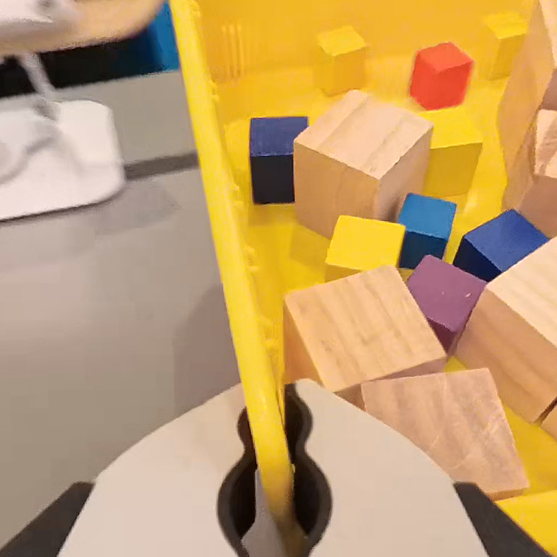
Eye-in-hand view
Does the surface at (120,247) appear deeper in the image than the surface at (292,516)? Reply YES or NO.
YES
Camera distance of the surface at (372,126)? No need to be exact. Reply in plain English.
10 in or so.
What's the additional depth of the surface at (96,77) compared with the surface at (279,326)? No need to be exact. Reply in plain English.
The surface at (96,77) is 57 in farther back.
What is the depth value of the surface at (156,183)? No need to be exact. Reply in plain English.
Somewhere near 19 in.
